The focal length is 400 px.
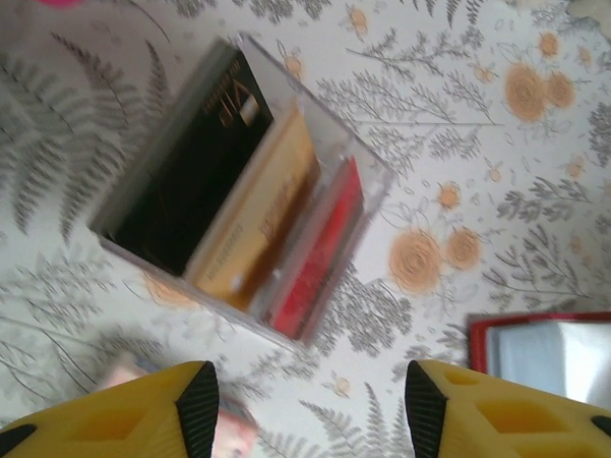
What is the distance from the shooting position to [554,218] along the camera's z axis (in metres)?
0.316

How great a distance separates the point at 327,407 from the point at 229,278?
0.115 meters

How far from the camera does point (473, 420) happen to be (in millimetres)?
63

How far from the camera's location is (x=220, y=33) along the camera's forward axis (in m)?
0.225

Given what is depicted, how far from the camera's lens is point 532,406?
0.223 feet

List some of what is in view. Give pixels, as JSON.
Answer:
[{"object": "clear box", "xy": [367, 167]}]

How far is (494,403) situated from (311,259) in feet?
0.391

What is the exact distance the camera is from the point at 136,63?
0.677ft

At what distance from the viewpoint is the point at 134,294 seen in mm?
197

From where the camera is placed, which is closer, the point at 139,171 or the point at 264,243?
the point at 139,171

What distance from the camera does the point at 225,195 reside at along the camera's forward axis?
16.6cm

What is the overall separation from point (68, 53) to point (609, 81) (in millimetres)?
427

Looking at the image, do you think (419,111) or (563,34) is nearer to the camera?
(419,111)

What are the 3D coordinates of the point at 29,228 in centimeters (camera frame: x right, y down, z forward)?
(-12.9, 0.0, 18.3)

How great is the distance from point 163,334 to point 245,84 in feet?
0.420

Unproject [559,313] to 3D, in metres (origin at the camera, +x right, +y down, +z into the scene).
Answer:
(0.195, 0.065, 0.300)

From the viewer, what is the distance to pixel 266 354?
0.720ft

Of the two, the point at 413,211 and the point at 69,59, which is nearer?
the point at 69,59
